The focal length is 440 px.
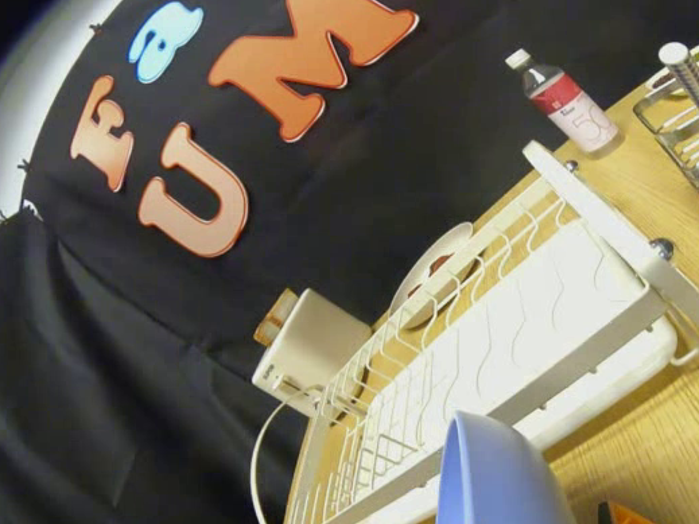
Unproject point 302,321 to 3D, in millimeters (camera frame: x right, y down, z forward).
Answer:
(-72, 94, 646)

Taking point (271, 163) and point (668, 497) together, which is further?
point (271, 163)

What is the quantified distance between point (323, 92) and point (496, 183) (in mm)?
380

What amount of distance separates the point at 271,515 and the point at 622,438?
88.7 cm

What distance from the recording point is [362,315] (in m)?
0.96

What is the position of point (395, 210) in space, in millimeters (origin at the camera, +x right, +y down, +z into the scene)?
(82, -109, 830)

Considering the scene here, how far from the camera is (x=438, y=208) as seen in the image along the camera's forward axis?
80.3 cm

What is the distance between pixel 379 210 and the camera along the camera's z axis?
33.03 inches

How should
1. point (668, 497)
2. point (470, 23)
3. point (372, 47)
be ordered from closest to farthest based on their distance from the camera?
point (668, 497) < point (470, 23) < point (372, 47)

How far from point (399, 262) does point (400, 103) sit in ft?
1.15

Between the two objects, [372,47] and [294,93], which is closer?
[372,47]

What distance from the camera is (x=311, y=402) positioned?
647 millimetres

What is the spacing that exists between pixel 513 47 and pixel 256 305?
79.9 cm

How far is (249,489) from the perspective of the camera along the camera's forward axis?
84.7 centimetres

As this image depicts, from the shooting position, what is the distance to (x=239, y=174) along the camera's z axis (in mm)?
889

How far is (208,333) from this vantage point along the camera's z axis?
1.06 meters

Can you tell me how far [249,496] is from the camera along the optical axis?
0.84 meters

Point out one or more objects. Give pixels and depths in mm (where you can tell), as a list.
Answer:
- small bottle (564, 105): 434 mm
- white wire dish rack (492, 350)
- white box (306, 344): 617 mm
- round pale dish (431, 264)
